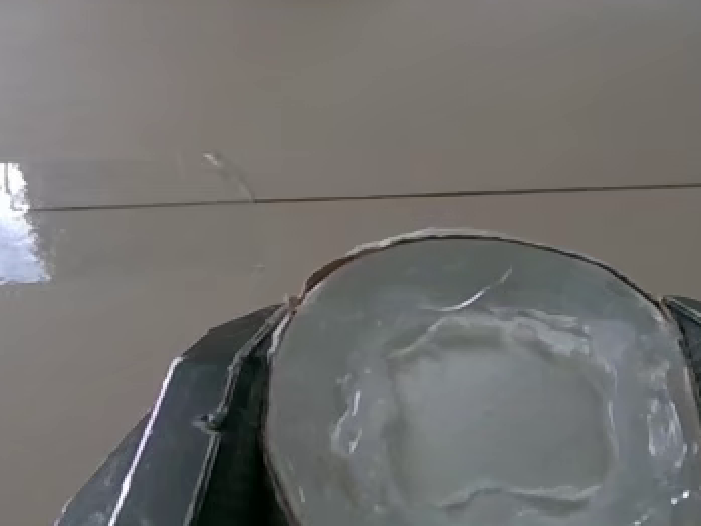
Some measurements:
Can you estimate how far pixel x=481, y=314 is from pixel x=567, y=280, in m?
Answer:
0.012 m
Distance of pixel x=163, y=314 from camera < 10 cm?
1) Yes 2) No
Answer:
2
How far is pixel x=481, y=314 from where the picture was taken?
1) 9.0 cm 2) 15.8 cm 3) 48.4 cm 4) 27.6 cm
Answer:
1
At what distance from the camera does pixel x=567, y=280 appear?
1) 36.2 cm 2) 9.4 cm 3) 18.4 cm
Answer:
2
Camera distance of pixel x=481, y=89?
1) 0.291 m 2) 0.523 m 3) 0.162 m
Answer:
1
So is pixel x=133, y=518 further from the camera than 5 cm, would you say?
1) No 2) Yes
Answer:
2
